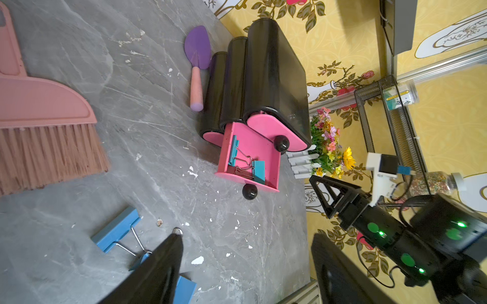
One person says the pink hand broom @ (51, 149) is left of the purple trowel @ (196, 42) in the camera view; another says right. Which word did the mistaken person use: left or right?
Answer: Right.
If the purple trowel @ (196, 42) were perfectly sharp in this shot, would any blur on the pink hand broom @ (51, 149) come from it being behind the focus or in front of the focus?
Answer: In front of the focus.
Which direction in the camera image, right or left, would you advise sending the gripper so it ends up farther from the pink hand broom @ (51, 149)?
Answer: Right.
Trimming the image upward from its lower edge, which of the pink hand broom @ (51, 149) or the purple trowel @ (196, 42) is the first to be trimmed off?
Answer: The pink hand broom.
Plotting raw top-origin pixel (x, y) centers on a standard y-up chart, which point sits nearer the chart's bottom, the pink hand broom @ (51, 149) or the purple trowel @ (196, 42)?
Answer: The purple trowel.
